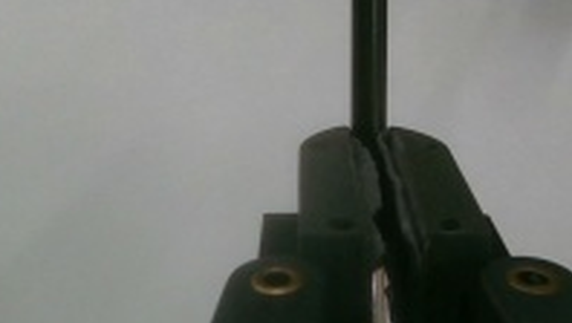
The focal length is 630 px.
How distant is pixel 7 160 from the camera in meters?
0.23

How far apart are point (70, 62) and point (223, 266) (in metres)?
0.11

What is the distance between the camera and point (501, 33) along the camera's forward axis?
0.33 m

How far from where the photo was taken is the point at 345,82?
0.28 m

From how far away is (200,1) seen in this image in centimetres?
29.9

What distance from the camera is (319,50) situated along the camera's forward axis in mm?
292

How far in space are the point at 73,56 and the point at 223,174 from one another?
0.09 meters

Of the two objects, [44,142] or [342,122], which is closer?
[44,142]

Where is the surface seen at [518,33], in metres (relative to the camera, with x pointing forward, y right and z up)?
(0.329, 0.125, 0.069)

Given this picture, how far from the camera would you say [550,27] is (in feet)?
1.11

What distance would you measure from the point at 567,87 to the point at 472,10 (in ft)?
0.22

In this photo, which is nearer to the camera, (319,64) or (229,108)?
(229,108)

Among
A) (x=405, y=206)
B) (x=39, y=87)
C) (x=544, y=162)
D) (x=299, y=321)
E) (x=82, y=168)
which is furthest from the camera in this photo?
(x=544, y=162)

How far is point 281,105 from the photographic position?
0.871ft

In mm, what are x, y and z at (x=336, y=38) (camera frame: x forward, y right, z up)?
(299, 25, 59)

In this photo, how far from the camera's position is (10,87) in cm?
24.6

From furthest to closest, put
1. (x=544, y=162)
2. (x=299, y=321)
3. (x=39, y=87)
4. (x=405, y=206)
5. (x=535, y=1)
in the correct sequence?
(x=535, y=1) → (x=544, y=162) → (x=39, y=87) → (x=405, y=206) → (x=299, y=321)

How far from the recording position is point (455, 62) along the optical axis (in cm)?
30.5

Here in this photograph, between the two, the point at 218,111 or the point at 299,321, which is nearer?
the point at 299,321

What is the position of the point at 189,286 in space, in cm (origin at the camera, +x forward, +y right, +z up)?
(20.7, -3.1, -4.1)

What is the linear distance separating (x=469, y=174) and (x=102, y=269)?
149 mm

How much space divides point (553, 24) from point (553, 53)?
0.03 meters

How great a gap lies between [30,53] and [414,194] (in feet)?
0.71
